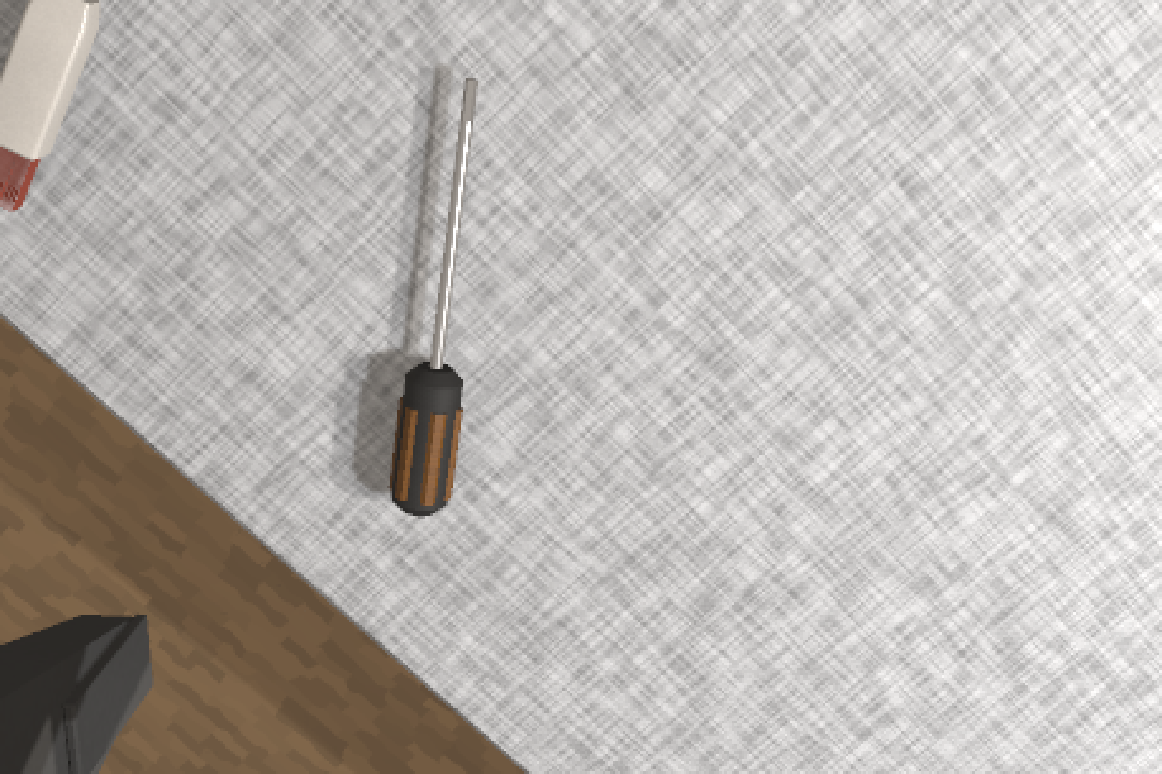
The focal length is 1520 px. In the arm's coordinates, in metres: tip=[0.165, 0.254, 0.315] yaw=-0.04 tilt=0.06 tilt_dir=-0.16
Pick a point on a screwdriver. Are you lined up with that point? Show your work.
Screwdriver: pixel (434, 380)
Spot straight below the gripper: (649, 184)
Error right in the picture ≈ -0.053 m
Error up in the picture ≈ -0.049 m
Picture right, in the arm's axes = (cos(yaw), sin(yaw)) = (cos(-0.04), sin(-0.04)) = (0.999, -0.040)
Picture up, in the arm's axes = (-sin(yaw), cos(yaw)) = (0.040, 0.999)
Move = error right × picture right + error up × picture up = -0.053 × (0.999, -0.040) + (-0.049) × (0.040, 0.999) = (-0.055, -0.047) m
Target = tip + move = (0.165, 0.254) + (-0.055, -0.047) = (0.110, 0.207) m
Distance to move = √((-0.055)² + (-0.047)²) = 0.072 m
Lined up (within 0.02 m)? 0.072 ≥ 0.02, so no
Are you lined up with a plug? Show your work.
Plug: pixel (34, 92)
Spot straight below the gripper: (649, 184)
Error right in the picture ≈ -0.146 m
Error up in the picture ≈ 0.019 m
Picture right, in the arm's axes = (cos(yaw), sin(yaw)) = (cos(-0.04), sin(-0.04)) = (0.999, -0.040)
Picture up, in the arm's axes = (-sin(yaw), cos(yaw)) = (0.040, 0.999)
Move = error right × picture right + error up × picture up = -0.146 × (0.999, -0.040) + 0.019 × (0.040, 0.999) = (-0.145, 0.025) m
Target = tip + move = (0.165, 0.254) + (-0.145, 0.025) = (0.020, 0.279) m
Distance to move = √((-0.145)² + 0.025²) = 0.147 m
Lined up (within 0.02 m)? 0.147 ≥ 0.02, so no
